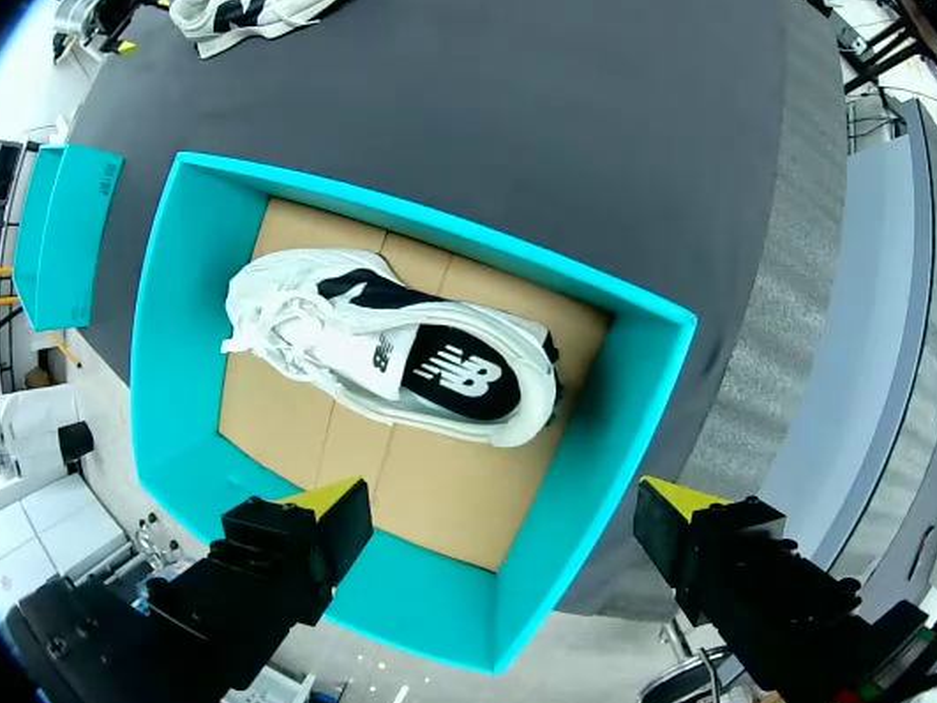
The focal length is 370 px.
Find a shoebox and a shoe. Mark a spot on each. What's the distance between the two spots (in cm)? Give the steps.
Shoebox: pixel (486, 529), depth: about 33.3 cm
Shoe: pixel (404, 355), depth: about 22.3 cm
Difference across the image: about 17.9 cm
Depth difference = 33.3 - 22.3 = 11.0 cm
Distance = sqrt(difference across the image^2 + depth difference^2) = sqrt(17.9^2 + 11.0^2) = 21.0 cm
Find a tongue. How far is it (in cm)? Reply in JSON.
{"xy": [364, 359], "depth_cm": 22.4}
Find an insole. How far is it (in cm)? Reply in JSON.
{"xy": [456, 370], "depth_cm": 26.7}
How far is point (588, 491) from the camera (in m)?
0.21
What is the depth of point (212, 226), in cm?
24.1
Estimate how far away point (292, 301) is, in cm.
22.7
